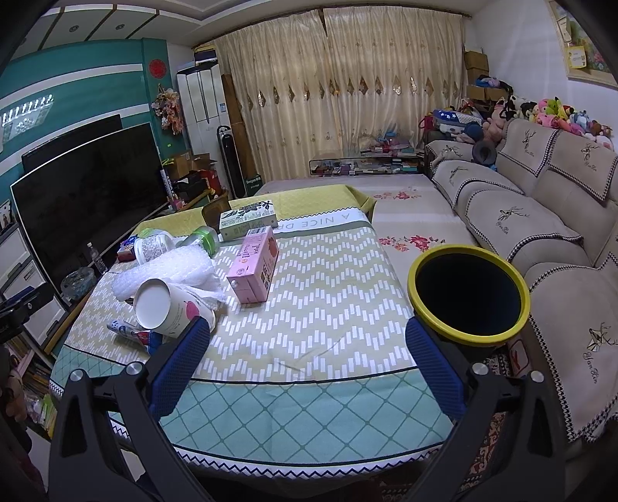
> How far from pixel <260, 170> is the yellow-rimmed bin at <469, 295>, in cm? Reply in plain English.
distance from the yellow-rimmed bin at <469, 295> to pixel <260, 170> is roughly 301.8 centimetres
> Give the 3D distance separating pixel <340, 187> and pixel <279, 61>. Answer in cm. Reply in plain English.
Pixel <279, 61> lies at a distance from pixel <340, 187> of about 272.1 centimetres.
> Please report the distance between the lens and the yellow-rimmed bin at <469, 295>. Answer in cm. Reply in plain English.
In this image, the depth of the yellow-rimmed bin at <469, 295> is roughly 41.9 centimetres.
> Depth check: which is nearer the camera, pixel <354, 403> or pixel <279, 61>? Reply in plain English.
Of pixel <354, 403> and pixel <279, 61>, the camera is closer to pixel <354, 403>.
